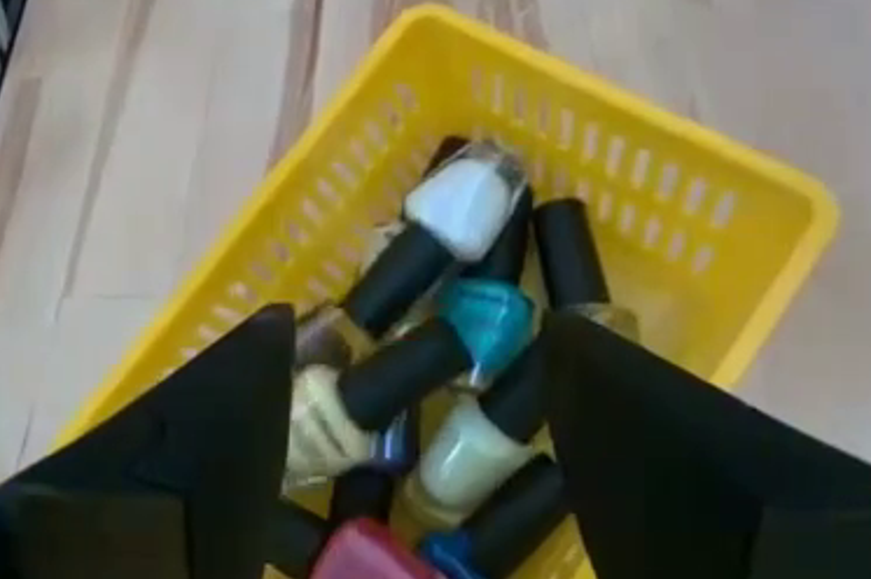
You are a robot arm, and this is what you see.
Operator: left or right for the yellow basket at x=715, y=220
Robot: right
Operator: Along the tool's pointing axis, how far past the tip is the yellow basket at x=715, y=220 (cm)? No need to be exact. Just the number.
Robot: 7
